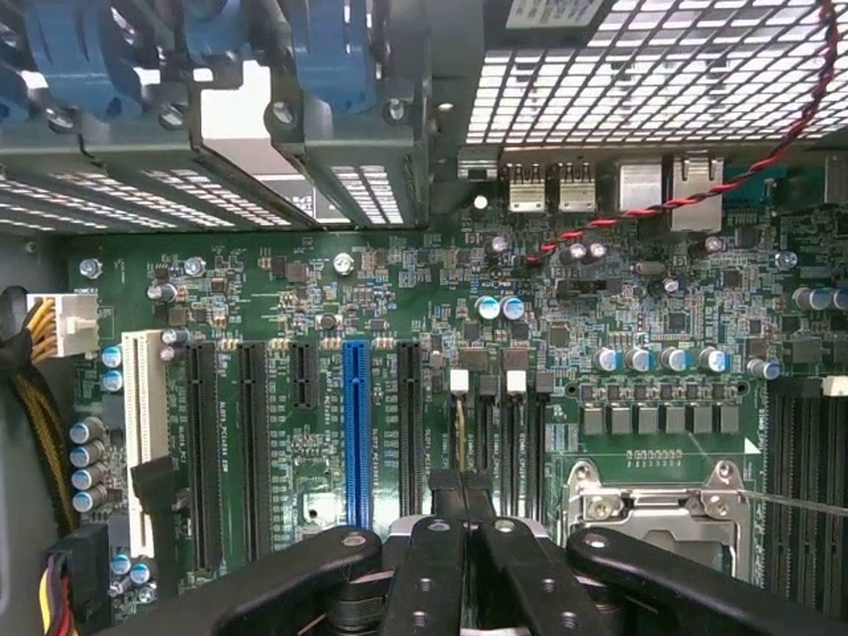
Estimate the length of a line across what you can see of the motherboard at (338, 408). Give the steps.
Actual span ≈ 27.1 cm
Edge pixels: (79, 422), (772, 385)
Apparent span = √((772 − 79)² + (422 − 385)²) = 694 px
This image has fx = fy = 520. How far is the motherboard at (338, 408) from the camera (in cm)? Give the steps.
Distance from the camera = focal length × actual span / apparent span = 520 × 27.1 / 694 = 20.3 cm
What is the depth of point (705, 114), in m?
0.140
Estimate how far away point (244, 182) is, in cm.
12.5
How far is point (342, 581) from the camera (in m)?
0.093
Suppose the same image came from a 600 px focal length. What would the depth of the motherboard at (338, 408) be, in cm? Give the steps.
Distance from the camera = focal length × actual span / apparent span = 600 × 27.1 / 694 = 23.4 cm
